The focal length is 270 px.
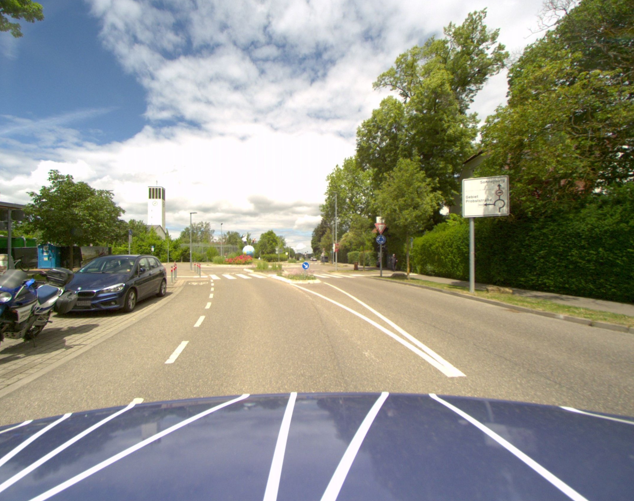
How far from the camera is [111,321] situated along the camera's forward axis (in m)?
6.49

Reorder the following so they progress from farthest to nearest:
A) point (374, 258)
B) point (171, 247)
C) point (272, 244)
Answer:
point (272, 244) → point (171, 247) → point (374, 258)

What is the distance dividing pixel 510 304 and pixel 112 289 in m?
11.4

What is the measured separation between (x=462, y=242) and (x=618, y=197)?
7798 mm

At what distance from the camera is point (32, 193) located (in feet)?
49.7

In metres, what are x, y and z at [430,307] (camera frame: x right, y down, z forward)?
(3.45, 1.76, 8.69)

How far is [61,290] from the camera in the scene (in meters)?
4.73

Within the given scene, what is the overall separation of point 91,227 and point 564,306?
23.6 metres

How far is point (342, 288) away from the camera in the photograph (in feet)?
41.3

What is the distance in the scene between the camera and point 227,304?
8840 millimetres

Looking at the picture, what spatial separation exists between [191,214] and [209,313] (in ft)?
57.9

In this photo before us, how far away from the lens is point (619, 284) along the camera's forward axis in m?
9.54

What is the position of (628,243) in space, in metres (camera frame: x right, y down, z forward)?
(9.60, -0.21, 9.31)

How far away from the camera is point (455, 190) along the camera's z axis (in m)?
25.4

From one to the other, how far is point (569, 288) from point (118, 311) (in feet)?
50.1

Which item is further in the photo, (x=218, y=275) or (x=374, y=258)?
(x=374, y=258)

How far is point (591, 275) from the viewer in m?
10.4

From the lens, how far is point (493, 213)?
11.0 metres

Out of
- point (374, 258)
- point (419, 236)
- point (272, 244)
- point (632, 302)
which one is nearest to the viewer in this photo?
point (632, 302)

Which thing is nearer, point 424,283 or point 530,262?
point 530,262

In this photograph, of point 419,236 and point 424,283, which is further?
point 419,236

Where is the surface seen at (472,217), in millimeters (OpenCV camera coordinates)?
(5951, -1242, 11129)

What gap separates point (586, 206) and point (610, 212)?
361 cm
